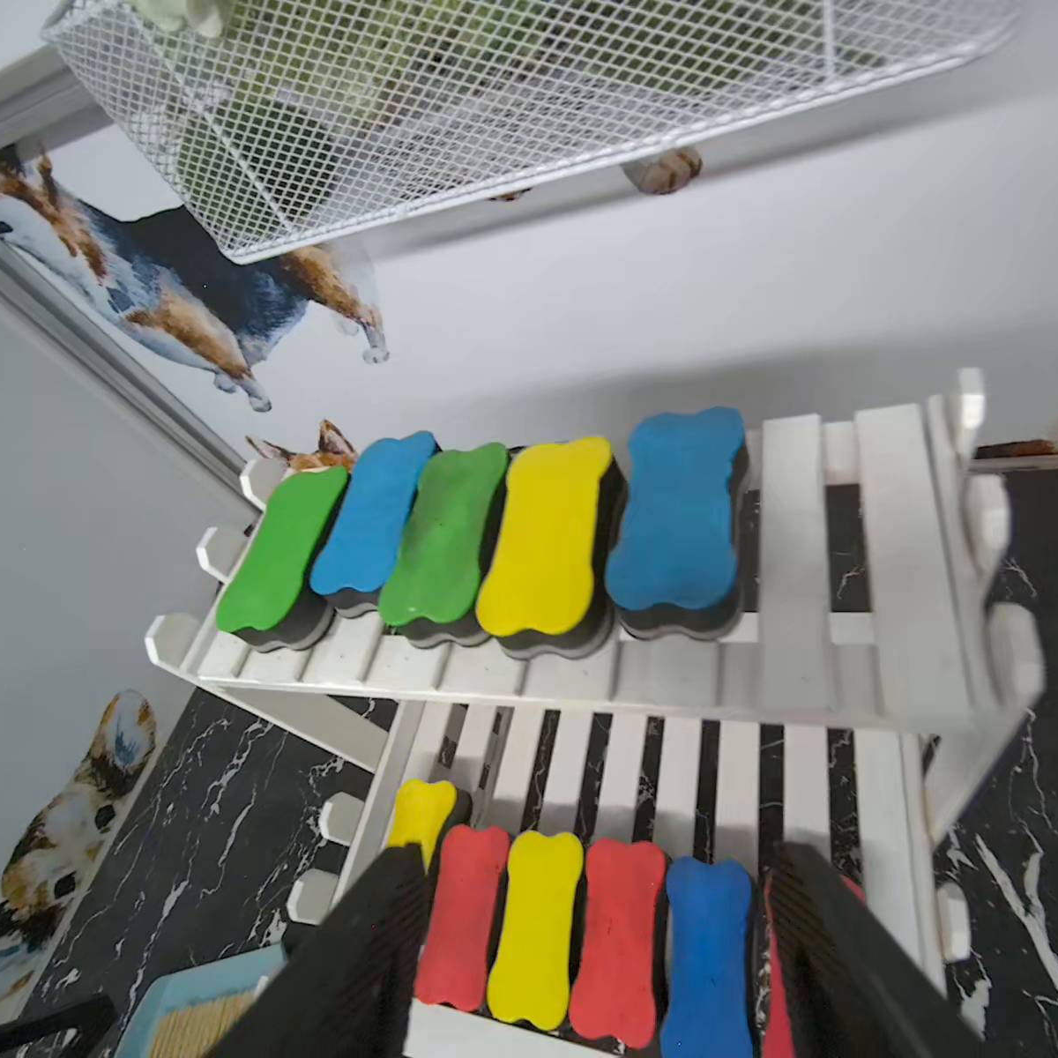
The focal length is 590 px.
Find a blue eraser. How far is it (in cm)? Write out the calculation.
Pixel: (710, 890)
Edge pixels: (671, 957), (746, 957)
Size in pixels = 746 - 671 = 75 px
Real size ~ 3.0 cm
Depth = focal length * real size / size in pixels = 590 * 3.0 / 75 = 23.6 cm
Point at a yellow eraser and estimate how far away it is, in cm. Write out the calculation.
Pixel: (528, 994)
Edge pixels: (503, 924), (571, 934)
Size in pixels = sqrt((571 - 503)**2 + (934 - 924)**2) = 69 px
Real size ~ 3.2 cm
Depth = focal length * real size / size in pixels = 590 * 3.2 / 69 = 27.4 cm
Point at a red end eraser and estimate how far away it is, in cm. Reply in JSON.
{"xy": [451, 979], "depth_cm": 26.8}
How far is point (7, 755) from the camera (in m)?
0.56
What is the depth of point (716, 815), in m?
0.29
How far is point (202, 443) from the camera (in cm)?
72.1
